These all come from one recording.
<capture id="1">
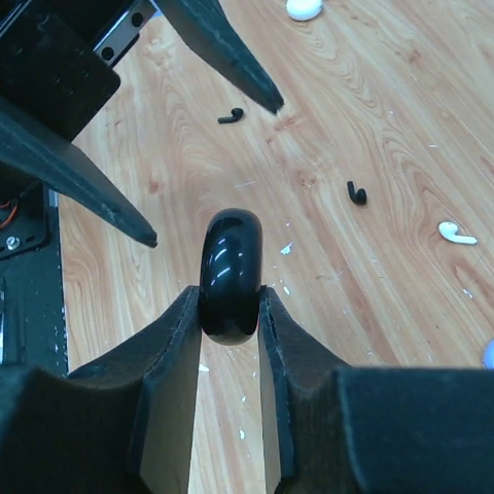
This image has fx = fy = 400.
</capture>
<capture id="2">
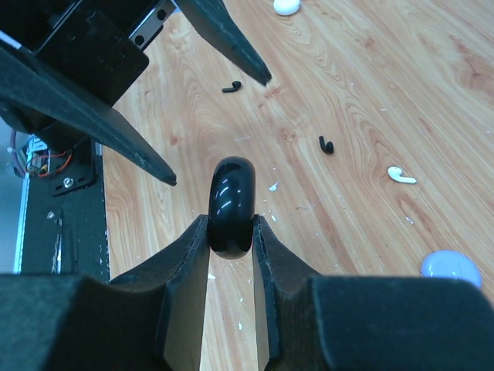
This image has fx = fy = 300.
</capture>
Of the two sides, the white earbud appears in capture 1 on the right.
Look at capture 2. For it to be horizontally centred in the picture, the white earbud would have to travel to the left.
